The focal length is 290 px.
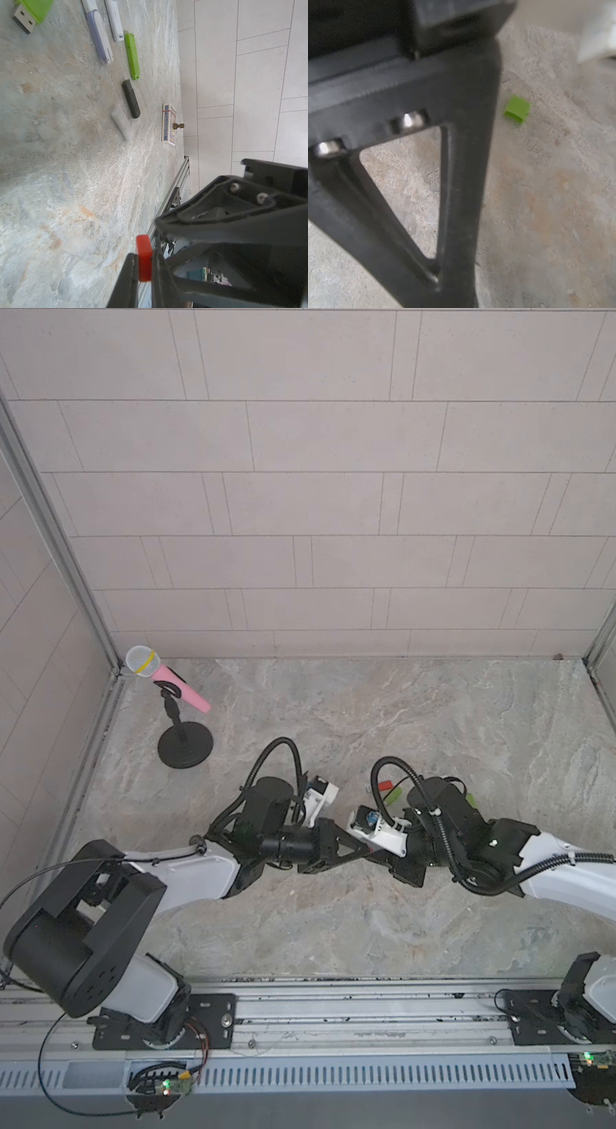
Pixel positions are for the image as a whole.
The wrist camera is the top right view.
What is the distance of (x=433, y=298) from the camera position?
0.291 feet

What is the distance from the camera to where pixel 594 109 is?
262mm

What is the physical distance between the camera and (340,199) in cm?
7.5

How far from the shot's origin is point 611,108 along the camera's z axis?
0.870ft

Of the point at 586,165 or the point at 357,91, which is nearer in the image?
the point at 357,91

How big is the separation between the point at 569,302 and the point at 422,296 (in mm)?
157

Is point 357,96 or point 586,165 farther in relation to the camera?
point 586,165

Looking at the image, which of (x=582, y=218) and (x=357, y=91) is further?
(x=582, y=218)

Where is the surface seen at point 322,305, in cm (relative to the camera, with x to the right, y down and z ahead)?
(-9.0, 9.1, 18.0)

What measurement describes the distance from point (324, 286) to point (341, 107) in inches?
6.51

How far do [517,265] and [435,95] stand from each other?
174 mm

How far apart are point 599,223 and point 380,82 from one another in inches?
8.64

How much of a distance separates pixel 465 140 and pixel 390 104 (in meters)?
0.020

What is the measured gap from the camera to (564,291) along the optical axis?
206 millimetres

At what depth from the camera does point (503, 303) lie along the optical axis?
0.197 m

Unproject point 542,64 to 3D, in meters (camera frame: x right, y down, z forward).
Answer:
(0.074, -0.077, 0.270)

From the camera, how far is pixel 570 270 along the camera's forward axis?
212 mm

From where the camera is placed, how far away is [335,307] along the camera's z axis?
18.1 centimetres

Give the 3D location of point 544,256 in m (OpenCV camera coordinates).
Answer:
(0.061, 0.071, 0.212)

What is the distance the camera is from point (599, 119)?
260 mm

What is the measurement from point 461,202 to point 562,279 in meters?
0.165
